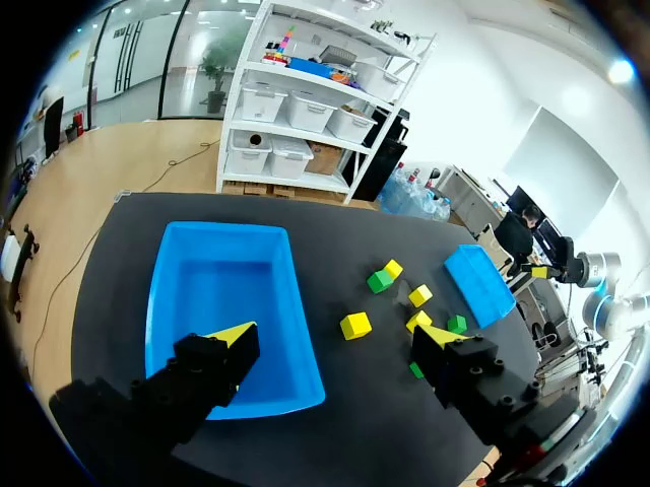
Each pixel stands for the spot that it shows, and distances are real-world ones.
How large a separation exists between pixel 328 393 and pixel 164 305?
0.742 ft

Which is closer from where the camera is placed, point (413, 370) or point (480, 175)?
point (413, 370)

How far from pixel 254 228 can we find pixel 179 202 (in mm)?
199

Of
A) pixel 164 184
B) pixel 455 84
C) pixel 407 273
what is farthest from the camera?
pixel 455 84

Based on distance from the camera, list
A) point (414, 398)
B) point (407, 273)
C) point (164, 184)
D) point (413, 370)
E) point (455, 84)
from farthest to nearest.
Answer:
1. point (455, 84)
2. point (164, 184)
3. point (407, 273)
4. point (413, 370)
5. point (414, 398)

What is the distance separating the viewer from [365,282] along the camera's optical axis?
38.2 cm

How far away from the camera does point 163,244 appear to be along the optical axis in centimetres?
19.5

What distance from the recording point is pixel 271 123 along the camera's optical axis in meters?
1.186

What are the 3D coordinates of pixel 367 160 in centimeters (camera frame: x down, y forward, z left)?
(-70.1, 160.1, -25.8)

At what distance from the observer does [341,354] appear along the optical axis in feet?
0.898

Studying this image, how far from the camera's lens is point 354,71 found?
1148 mm

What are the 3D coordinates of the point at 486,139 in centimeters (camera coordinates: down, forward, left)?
(-167.5, 235.4, -233.9)

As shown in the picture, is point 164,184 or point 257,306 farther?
point 164,184

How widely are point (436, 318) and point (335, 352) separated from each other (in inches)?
9.55

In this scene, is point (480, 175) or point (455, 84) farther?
point (480, 175)

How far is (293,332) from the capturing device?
0.753 ft

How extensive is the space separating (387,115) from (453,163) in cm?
179.7

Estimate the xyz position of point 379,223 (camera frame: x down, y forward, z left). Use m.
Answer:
(-0.063, 0.535, -0.113)

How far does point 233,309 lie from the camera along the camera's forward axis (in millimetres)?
253

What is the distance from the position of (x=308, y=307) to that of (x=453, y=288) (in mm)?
394

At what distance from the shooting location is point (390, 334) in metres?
0.328

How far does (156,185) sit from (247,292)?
1593 millimetres

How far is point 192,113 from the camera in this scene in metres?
1.889
